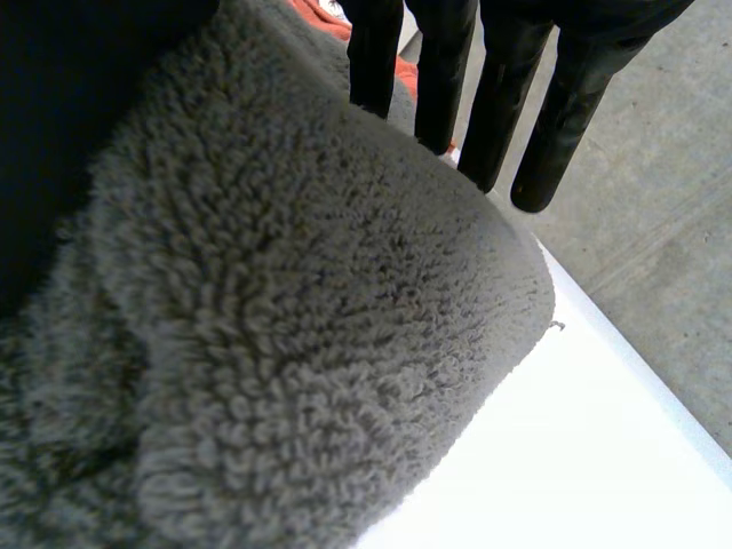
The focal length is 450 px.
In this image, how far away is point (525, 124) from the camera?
0.70m

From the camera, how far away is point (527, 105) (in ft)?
2.29

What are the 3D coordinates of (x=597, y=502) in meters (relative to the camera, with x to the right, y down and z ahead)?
(0.102, 0.100, 0.193)

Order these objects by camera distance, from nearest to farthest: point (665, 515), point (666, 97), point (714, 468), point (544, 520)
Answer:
point (544, 520), point (665, 515), point (714, 468), point (666, 97)

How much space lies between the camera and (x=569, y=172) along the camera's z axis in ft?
2.14

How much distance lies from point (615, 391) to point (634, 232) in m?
0.33

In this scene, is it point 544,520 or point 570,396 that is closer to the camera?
point 544,520

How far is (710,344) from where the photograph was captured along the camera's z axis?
0.52 m

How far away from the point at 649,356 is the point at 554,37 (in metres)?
0.49

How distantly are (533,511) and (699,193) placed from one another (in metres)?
0.56

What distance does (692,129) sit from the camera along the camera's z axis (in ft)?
1.83

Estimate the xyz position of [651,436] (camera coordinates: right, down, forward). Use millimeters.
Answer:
(208, 119, 322)

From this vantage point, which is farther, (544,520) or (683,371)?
(683,371)

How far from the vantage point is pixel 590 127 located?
639 millimetres

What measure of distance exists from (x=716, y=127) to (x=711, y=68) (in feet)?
0.26

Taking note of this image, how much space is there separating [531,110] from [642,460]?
56.8 cm

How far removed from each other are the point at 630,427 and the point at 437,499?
0.24 metres

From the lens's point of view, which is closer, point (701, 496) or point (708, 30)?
point (701, 496)

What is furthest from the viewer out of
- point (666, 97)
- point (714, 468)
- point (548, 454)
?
point (666, 97)

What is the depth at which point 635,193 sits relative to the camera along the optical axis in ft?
1.94

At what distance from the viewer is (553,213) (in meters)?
0.66

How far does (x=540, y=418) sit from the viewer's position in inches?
8.35

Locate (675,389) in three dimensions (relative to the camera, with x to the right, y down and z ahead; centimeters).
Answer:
(37.8, 14.3, 53.9)
